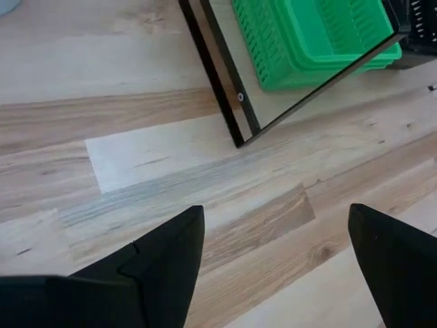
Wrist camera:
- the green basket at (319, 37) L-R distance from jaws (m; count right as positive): 0.06
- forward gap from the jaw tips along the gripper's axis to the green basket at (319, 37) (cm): 23
